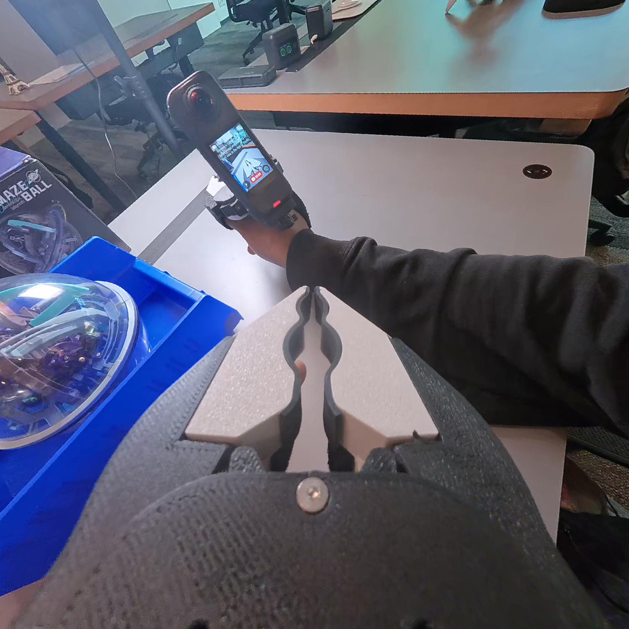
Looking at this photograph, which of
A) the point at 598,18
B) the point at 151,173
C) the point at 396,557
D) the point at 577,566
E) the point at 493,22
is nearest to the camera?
the point at 396,557

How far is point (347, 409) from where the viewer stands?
72 mm

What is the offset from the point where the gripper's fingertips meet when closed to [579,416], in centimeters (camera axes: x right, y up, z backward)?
(21.9, -9.9, -6.5)

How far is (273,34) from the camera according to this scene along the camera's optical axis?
576 mm

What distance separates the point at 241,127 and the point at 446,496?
0.267 meters

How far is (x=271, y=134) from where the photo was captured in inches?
23.83

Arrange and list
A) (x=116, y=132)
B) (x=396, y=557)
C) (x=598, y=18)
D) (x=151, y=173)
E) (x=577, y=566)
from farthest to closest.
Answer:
(x=116, y=132)
(x=151, y=173)
(x=598, y=18)
(x=577, y=566)
(x=396, y=557)

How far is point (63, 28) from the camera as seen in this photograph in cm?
165.5

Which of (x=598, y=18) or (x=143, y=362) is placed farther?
(x=598, y=18)

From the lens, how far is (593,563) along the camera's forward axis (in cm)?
19.0

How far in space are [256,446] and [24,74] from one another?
2.425m

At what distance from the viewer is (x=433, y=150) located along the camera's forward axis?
1.493 feet

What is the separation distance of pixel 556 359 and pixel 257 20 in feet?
14.247

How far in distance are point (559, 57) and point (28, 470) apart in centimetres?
91.9

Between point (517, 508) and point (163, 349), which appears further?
point (163, 349)

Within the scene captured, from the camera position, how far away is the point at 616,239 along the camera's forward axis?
1.083 metres

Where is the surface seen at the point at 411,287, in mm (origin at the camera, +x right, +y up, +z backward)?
(90, 25, -244)

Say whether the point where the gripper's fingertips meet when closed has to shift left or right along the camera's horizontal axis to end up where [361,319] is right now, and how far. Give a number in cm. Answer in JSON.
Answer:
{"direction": "right", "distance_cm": 1.9}

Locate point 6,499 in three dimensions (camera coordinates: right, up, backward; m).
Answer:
(-0.318, -0.191, -0.273)

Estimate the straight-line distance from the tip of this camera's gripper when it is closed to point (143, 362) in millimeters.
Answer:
163

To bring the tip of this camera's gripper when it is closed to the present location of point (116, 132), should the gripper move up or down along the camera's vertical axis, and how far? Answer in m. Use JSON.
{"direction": "up", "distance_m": 1.993}

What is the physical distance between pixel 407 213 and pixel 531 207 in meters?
0.157

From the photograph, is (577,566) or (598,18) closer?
(577,566)

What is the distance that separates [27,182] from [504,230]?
0.620 meters

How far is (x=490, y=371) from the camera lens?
23.4 centimetres

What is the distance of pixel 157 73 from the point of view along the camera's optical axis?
4.843 feet

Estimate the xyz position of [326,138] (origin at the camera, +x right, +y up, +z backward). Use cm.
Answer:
(2.4, 36.7, -54.9)
